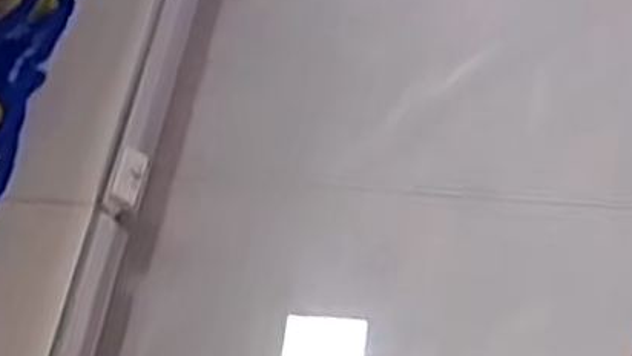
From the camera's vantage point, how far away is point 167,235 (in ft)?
4.205

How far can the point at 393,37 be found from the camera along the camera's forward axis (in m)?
1.735

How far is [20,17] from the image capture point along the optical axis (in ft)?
4.217

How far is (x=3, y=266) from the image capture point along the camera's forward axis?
1153 millimetres

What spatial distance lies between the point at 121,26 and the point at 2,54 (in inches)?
7.64

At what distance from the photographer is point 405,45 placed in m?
1.776

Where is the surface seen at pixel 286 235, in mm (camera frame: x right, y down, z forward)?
(-39, 77, 1375)

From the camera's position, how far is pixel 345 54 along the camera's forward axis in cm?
167.1

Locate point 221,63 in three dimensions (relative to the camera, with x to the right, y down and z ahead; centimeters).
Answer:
(-14.3, -17.5, 155.1)

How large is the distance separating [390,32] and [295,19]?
0.584 ft

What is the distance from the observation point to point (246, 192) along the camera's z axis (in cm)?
136.3

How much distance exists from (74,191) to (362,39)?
621mm

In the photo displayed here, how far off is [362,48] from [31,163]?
645mm

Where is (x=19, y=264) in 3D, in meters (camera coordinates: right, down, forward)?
(-0.330, 0.096, 1.162)

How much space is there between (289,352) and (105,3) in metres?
0.533

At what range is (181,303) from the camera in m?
1.277

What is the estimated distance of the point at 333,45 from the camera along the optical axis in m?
1.675
